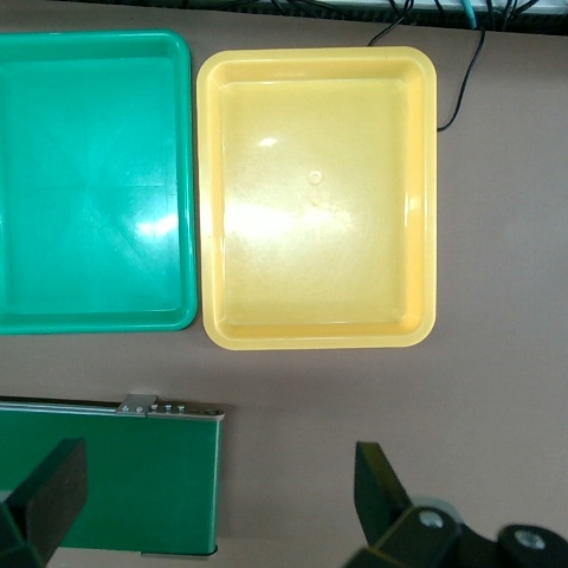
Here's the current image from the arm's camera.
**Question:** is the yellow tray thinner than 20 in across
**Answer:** yes

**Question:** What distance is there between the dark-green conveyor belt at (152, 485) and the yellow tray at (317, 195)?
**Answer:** 14.7 in

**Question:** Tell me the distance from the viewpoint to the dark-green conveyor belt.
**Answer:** 19.3 in

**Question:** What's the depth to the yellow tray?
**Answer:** 21.1 in

